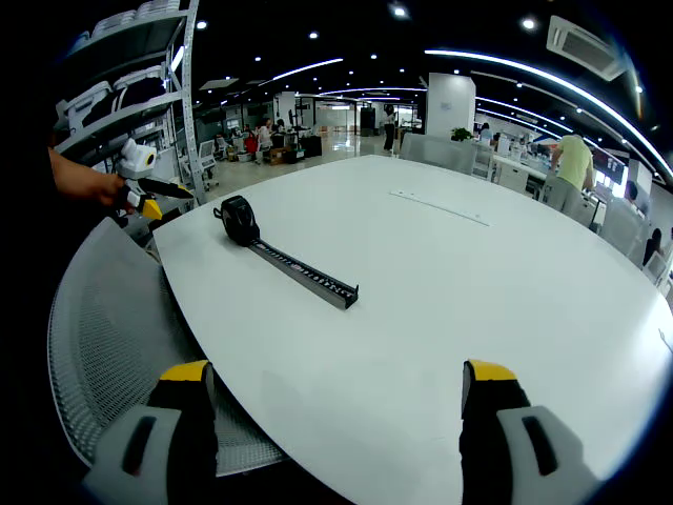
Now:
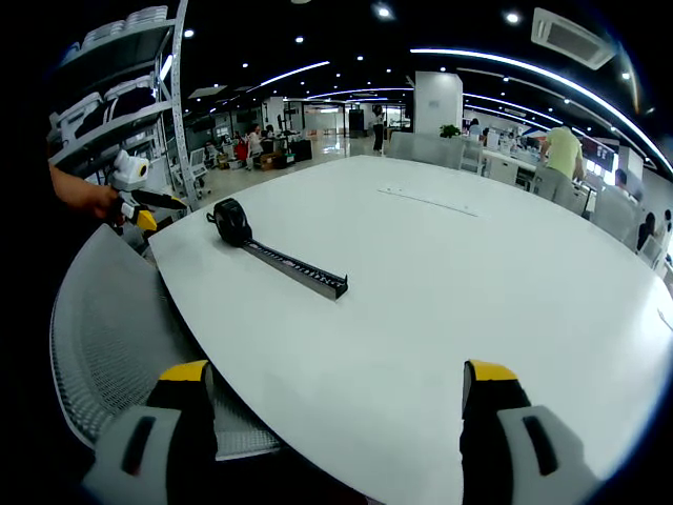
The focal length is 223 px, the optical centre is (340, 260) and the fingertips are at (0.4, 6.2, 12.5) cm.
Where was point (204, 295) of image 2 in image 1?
[207, 292]
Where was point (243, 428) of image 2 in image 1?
[243, 442]
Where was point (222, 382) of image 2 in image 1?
[223, 387]
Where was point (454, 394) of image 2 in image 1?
[453, 395]
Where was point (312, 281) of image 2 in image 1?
[321, 288]
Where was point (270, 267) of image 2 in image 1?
[277, 270]
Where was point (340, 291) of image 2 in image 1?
[350, 301]
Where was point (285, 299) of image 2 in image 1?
[292, 305]
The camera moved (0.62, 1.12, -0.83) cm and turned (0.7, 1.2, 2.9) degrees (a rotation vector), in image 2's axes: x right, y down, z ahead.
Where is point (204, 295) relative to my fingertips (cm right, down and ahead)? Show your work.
Same point in image 1: (207, 292)
Lens distortion: too large to triangulate
Depth by eye ≈ 29.1 cm
Right of the camera ≈ -20.7 cm
Down from the camera ≈ 5.3 cm
From the fingertips = (right, down, depth) − fingertips = (-20.7, 5.3, 29.1) − (0.4, 6.2, 12.5) = (-21.1, -0.9, 16.6) cm
Between the fingers? no
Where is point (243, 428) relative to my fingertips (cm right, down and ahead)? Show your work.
Same point in image 1: (243, 442)
Lens distortion: too large to triangulate
Depth by eye ≈ 13.8 cm
Right of the camera ≈ -8.4 cm
Down from the camera ≈ 14.6 cm
From the fingertips = (right, down, depth) − fingertips = (-8.4, 14.6, 13.8) − (0.4, 6.2, 12.5) = (-8.8, 8.4, 1.3) cm
Between the fingers? no
